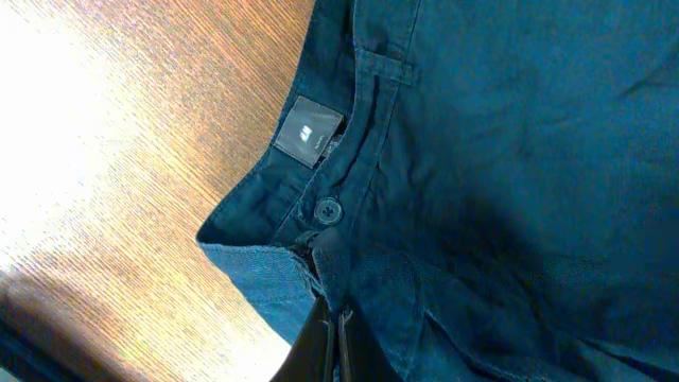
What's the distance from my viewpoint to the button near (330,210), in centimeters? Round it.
23 cm.
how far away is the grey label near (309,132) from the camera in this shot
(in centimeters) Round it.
Close to 22 cm.
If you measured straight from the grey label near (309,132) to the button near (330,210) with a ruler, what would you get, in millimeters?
Close to 52 mm.
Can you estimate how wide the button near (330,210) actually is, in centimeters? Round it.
Close to 2 cm.
